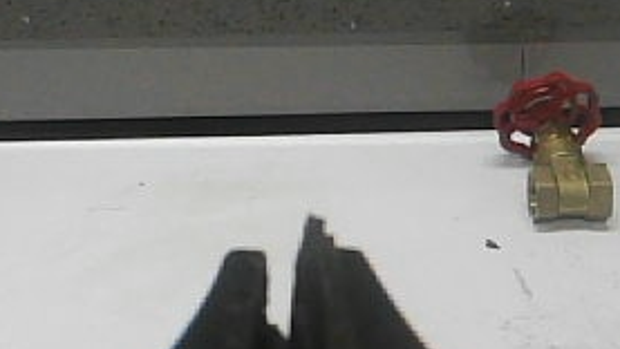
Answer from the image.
width of the brass valve at (x=569, y=184) (cm)? -> 3.3 centimetres.
